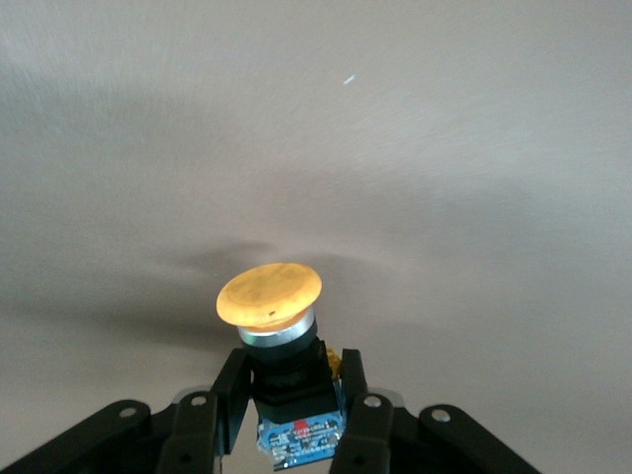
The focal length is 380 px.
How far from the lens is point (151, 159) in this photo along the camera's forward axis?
17.0cm

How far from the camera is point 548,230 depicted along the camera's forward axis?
20.6 centimetres

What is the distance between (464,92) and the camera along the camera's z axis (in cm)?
18.1

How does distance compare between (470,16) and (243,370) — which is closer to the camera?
(243,370)

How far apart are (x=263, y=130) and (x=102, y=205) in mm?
80

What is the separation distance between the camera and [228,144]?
173 millimetres

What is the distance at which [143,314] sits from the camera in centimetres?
18.7

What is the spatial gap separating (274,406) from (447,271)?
11.5cm

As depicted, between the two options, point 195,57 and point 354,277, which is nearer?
point 195,57

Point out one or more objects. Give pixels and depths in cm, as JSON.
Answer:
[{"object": "button", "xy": [275, 316], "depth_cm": 12.7}]

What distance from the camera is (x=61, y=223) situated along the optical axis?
6.75 inches

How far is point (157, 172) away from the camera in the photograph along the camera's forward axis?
0.171 m

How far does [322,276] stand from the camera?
0.195 meters

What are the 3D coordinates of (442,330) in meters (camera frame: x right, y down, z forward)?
(0.069, 0.050, 0.213)

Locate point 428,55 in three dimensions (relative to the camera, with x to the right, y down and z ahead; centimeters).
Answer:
(5.0, -8.5, 17.4)

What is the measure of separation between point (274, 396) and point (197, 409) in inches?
1.41

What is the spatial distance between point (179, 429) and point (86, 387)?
0.125 metres
